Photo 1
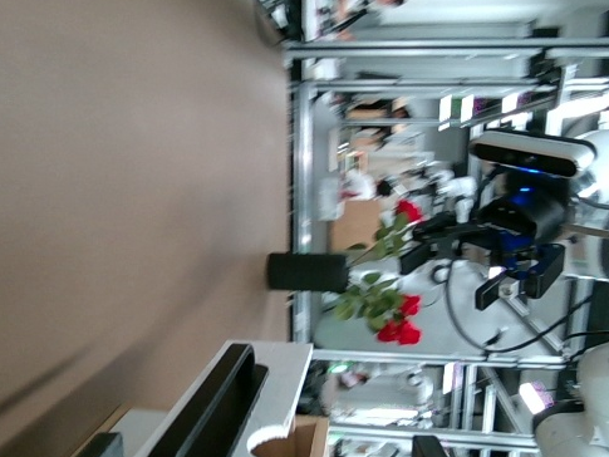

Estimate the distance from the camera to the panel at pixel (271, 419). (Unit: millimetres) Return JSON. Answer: {"estimate_mm": 301}
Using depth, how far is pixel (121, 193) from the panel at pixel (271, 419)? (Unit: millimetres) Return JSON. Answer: {"estimate_mm": 280}
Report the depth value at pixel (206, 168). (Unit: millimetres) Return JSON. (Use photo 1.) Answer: {"estimate_mm": 728}
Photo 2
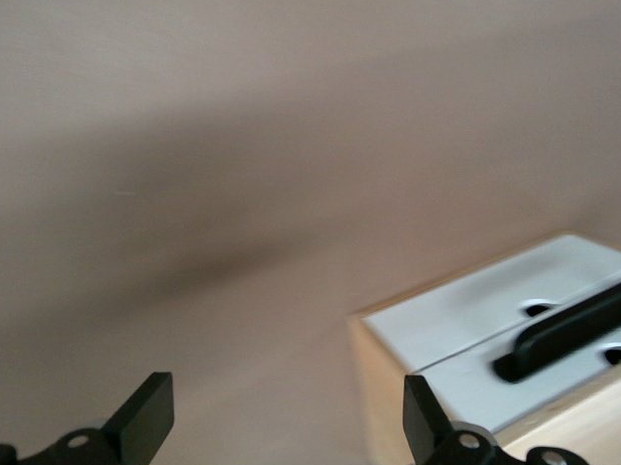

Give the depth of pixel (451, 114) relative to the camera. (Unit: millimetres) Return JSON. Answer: {"estimate_mm": 410}
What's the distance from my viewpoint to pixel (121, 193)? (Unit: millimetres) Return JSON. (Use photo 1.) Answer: {"estimate_mm": 473}
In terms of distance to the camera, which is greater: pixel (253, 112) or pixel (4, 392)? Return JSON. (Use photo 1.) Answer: {"estimate": "pixel (253, 112)"}
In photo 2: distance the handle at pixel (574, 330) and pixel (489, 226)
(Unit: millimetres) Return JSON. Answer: {"estimate_mm": 168}
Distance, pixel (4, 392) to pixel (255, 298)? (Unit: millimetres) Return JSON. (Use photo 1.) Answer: {"estimate_mm": 776}
